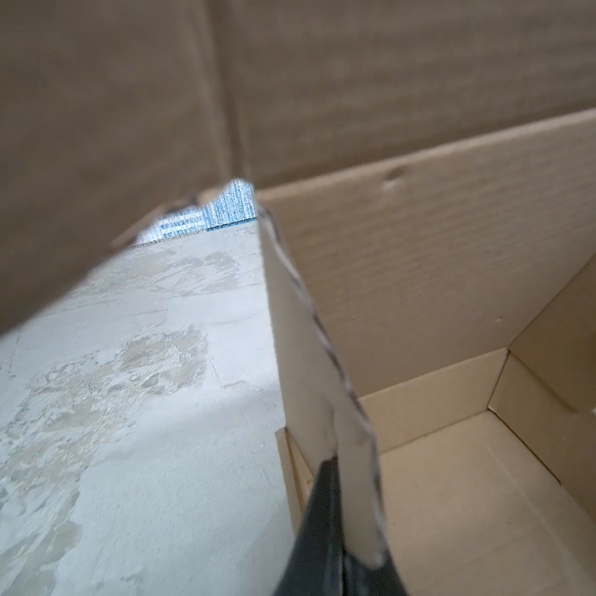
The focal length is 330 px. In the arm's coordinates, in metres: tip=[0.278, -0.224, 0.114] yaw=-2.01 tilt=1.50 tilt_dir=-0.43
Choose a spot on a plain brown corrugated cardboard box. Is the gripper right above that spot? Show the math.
Plain brown corrugated cardboard box: at (588, 207)
Going straight down, the gripper lands at: (342, 478)
Gap right in the image ~ 0.078 m
Gap up in the image ~ 0.045 m
Image right, in the arm's axes = (cos(yaw), sin(yaw)) = (cos(-2.01), sin(-2.01)) = (-0.425, -0.905)
Image up, in the arm's axes = (-sin(yaw), cos(yaw)) = (0.905, -0.425)
Move = gap right * image right + gap up * image up = 0.078 * (-0.425, -0.905) + 0.045 * (0.905, -0.425) = (0.008, -0.090) m
Goal = tip + move = (0.278, -0.224) + (0.008, -0.090) = (0.286, -0.314) m
Length of the move = sqrt(0.008**2 + (-0.090)**2) = 0.090 m
Lined up (within 0.02 m)? 0.090 >= 0.02, so no
